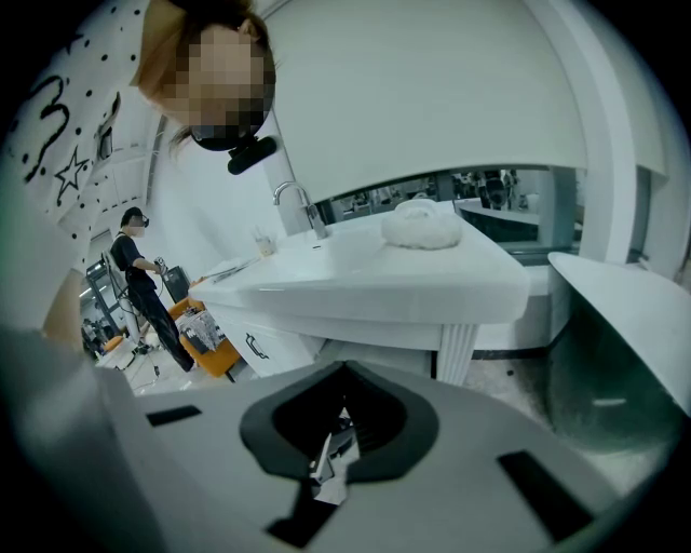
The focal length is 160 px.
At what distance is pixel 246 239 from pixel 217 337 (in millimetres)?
669

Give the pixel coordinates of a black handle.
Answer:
(251, 345)

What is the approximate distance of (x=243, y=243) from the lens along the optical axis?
1.012 m

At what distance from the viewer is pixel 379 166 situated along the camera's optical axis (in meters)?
0.638

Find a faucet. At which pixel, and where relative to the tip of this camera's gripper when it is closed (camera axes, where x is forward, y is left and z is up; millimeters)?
(316,223), offset (498, 114, 266)

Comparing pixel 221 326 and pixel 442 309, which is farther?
pixel 221 326

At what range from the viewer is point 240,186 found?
787 millimetres

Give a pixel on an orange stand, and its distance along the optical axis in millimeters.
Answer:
(211, 355), 812 millimeters

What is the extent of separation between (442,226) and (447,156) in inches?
20.84

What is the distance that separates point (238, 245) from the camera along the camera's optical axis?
3.459ft

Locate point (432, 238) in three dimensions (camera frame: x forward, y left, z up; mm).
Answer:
(261, -147, 70)

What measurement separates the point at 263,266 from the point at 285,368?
0.388m

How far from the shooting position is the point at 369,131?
0.568 metres

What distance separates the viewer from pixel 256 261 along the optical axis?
0.754m

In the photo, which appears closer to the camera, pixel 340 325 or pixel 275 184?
pixel 340 325

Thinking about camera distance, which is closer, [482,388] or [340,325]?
[340,325]

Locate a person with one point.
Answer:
[146,293]

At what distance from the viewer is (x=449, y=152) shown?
1.621 ft

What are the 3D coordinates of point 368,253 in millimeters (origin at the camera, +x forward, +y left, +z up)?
(352, -45, 54)

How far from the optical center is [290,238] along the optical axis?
79.7 cm

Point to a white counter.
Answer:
(356, 271)

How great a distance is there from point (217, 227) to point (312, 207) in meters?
1.062
